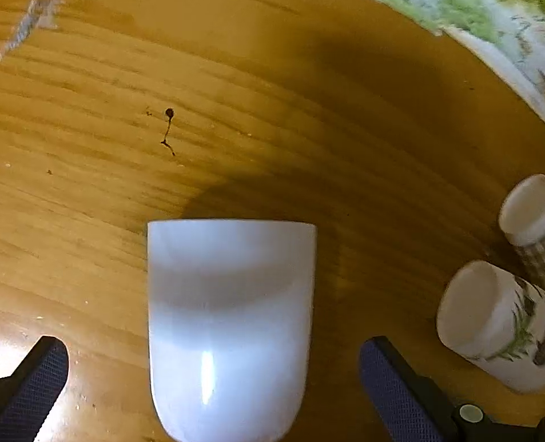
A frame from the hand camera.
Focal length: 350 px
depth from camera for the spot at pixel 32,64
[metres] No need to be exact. around 0.15 m
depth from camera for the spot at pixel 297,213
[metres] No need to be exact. around 0.18 m
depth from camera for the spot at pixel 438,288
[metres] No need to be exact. around 0.20 m
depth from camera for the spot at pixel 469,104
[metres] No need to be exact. around 0.22 m
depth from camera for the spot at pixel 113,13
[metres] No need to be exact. around 0.16 m
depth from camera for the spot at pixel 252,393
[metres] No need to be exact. around 0.11 m
